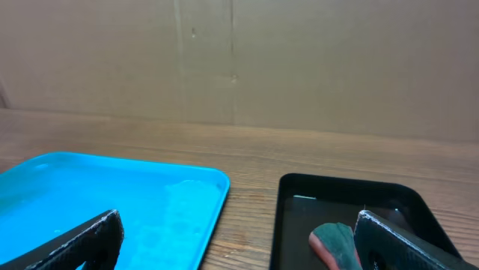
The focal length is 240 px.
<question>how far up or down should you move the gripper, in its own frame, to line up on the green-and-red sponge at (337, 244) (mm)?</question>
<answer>You'd move 152 millimetres down.</answer>
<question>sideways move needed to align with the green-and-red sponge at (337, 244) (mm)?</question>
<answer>110 millimetres right, roughly.</answer>
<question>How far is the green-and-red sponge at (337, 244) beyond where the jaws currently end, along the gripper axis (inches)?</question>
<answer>Close to 4.8 inches.</answer>
